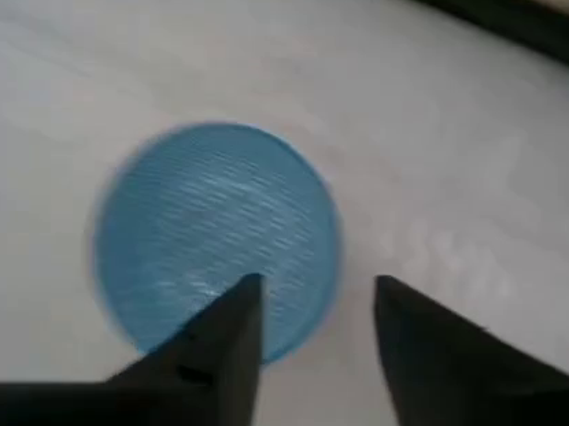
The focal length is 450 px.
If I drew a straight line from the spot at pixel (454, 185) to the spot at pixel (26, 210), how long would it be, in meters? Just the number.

0.271

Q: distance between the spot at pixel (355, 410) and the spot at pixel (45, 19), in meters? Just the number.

0.321

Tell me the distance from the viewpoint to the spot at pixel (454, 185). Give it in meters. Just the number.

0.279

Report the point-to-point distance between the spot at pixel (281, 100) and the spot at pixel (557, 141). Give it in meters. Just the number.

0.172

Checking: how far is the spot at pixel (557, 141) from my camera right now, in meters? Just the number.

0.277

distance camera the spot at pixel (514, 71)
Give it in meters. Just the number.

0.283

